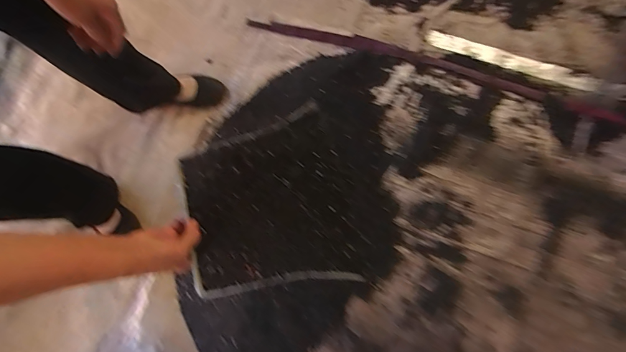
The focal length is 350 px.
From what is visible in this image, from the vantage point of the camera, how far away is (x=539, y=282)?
2.799 feet

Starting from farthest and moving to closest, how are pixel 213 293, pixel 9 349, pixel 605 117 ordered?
pixel 605 117 > pixel 9 349 > pixel 213 293

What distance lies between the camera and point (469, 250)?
2.870 ft

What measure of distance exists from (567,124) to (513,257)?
391 millimetres

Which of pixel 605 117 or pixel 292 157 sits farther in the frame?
pixel 605 117

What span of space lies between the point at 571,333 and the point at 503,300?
16.8cm

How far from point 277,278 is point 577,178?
2.825 feet

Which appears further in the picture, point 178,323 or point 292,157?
point 178,323

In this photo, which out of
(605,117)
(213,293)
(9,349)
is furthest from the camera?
(605,117)

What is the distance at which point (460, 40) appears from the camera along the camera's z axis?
99.2 centimetres

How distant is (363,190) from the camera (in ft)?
2.951

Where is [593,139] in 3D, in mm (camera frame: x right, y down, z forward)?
(743, -96, 925)

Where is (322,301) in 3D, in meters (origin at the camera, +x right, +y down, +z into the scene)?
(0.021, 0.295, 0.820)

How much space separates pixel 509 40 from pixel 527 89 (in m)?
0.164

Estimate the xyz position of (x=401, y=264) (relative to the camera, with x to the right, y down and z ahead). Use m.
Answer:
(0.220, 0.220, 0.875)

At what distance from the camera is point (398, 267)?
2.869 feet

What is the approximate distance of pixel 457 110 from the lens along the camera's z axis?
959 millimetres

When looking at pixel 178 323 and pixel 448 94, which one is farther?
pixel 448 94

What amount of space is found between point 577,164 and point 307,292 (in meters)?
0.773

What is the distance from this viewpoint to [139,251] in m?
0.438

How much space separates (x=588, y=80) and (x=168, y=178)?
1.148m

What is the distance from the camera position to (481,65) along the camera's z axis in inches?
38.55

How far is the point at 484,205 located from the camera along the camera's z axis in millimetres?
896
